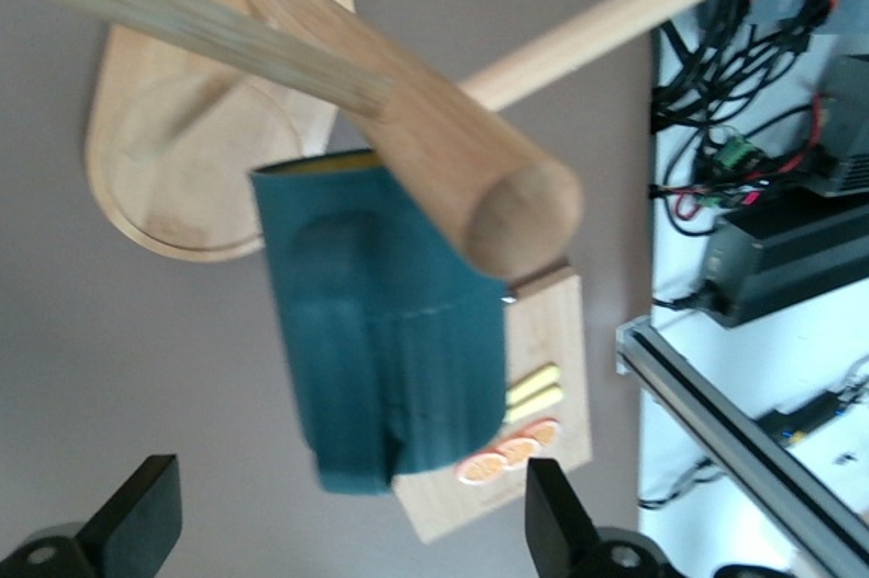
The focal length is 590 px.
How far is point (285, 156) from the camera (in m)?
0.380
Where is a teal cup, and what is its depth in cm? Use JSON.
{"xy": [392, 324], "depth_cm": 14.9}
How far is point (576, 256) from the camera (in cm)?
54.5
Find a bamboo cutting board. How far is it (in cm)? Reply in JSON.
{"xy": [180, 126], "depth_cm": 34.7}
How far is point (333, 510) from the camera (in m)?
0.638
